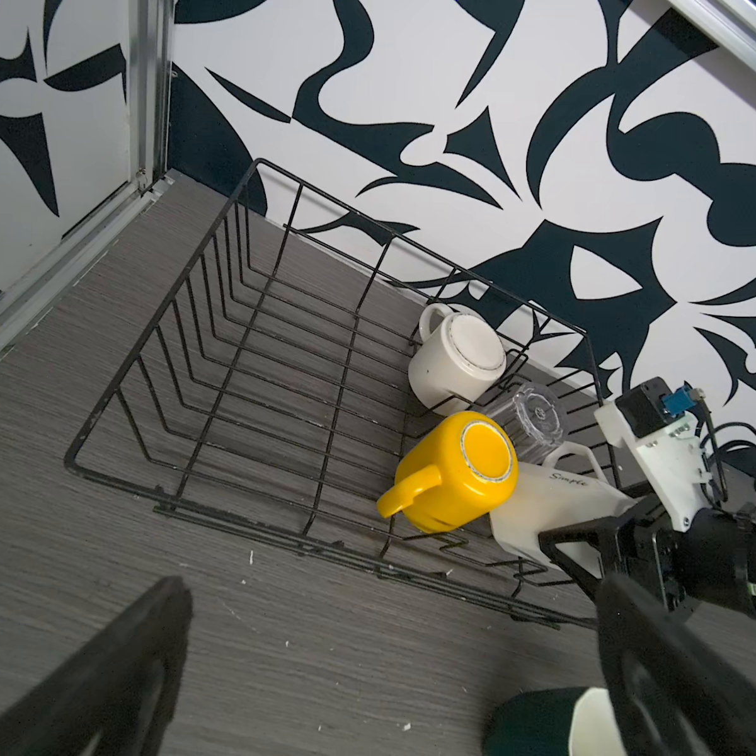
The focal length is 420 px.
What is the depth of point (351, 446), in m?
0.437
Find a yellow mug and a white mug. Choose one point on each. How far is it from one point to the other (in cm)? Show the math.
Yellow mug: pixel (462, 477), depth ≈ 32.7 cm
White mug: pixel (456, 360), depth ≈ 42.6 cm
Difference in the image plane ≈ 8.7 cm
Depth difference = 42.6 - 32.7 = 9.9 cm
Total distance = sqrt(difference in the image plane^2 + depth difference^2) = sqrt(8.7^2 + 9.9^2) = 13.2 cm
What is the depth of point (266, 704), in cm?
29.8
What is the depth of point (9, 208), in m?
0.388
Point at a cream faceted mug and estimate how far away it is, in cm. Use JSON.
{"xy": [561, 504], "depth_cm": 33.7}
